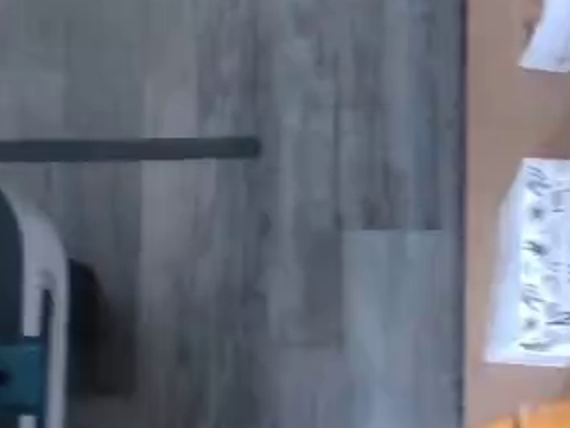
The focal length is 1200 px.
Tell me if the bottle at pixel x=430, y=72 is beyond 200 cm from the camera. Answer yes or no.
Not found.
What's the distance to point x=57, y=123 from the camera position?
106.7 cm.
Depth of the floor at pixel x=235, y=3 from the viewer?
107.6 cm.
